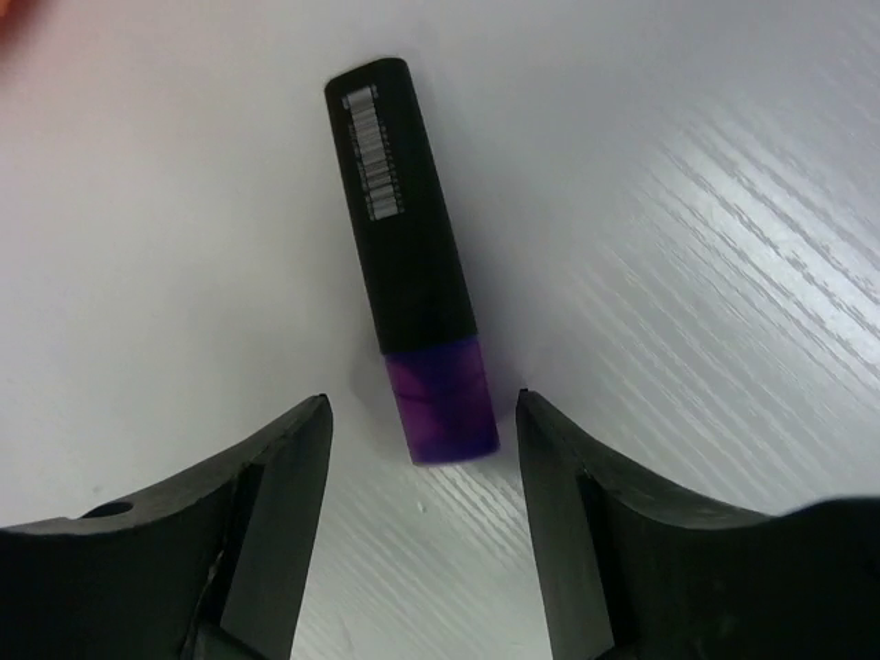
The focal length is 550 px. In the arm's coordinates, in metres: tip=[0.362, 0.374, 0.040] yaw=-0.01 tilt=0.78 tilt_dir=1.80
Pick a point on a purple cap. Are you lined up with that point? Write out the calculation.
Purple cap: pixel (442, 402)
Going straight down, the gripper lands at: (423, 404)
Offset right in the image ~ 0.007 m
Offset up in the image ~ 0.003 m
Image right, in the arm's axes = (cos(yaw), sin(yaw)) = (cos(-0.01), sin(-0.01)) = (1.000, -0.010)
Image up, in the arm's axes = (-sin(yaw), cos(yaw)) = (0.010, 1.000)
Move = offset right * image right + offset up * image up = 0.007 * (1.000, -0.010) + 0.003 * (0.010, 1.000) = (0.007, 0.003) m
Target = tip + move = (0.362, 0.374) + (0.007, 0.003) = (0.369, 0.377) m
Length of the move = sqrt(0.007**2 + 0.003**2) = 0.008 m
Lined up (within 0.02 m)? 0.008 < 0.02, so yes
